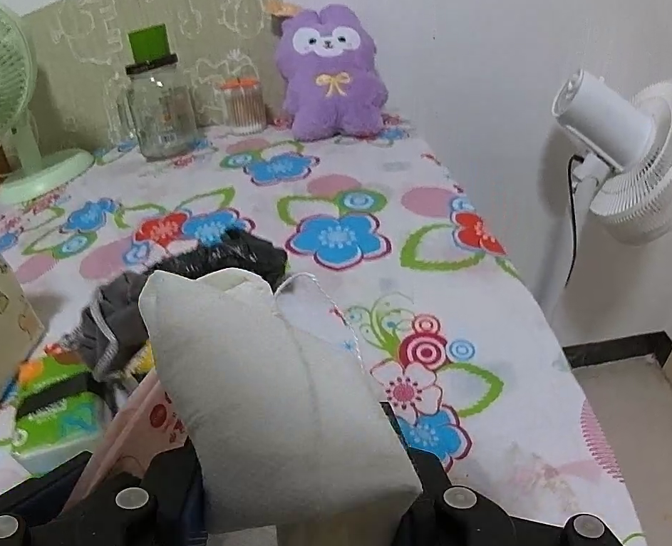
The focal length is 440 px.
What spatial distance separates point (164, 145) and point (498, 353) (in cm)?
50.3

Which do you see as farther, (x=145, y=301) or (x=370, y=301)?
(x=370, y=301)

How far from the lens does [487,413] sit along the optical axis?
0.673 ft

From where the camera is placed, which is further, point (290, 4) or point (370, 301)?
point (290, 4)

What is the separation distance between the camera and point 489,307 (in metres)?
0.27

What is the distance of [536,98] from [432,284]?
1.939 feet

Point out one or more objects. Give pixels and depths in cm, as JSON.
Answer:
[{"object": "folded cream-white cloth", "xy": [277, 393], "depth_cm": 8.5}]

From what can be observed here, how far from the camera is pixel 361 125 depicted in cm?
54.9

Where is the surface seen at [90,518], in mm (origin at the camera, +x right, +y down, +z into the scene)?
(-45, 45, 63)

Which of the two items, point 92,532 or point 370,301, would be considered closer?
point 92,532

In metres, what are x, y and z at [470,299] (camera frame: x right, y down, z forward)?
(0.089, 0.017, 0.279)

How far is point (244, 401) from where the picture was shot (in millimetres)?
85

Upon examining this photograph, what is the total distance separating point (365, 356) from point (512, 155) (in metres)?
0.65

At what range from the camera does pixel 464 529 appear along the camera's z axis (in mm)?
67

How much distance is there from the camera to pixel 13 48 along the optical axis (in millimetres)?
386

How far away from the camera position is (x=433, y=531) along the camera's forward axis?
0.233 ft

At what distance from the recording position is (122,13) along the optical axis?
55.4 cm

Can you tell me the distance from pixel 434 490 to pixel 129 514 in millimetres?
60
